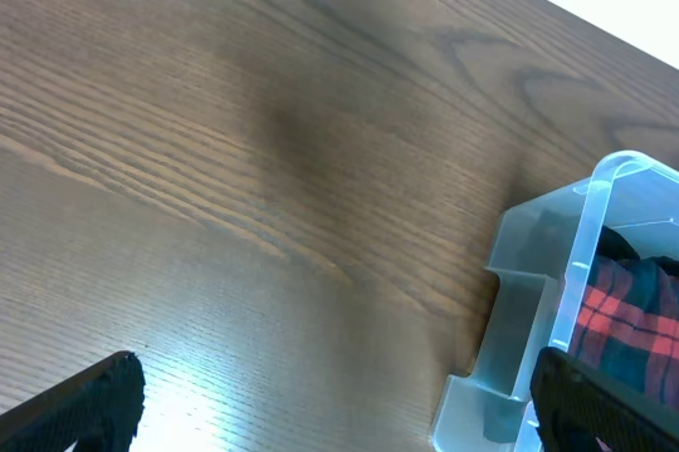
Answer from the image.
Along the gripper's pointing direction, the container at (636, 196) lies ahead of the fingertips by 210 millimeters.
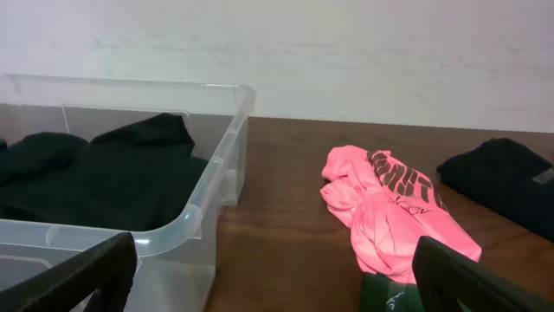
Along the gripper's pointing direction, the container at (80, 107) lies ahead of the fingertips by 318 millimeters.
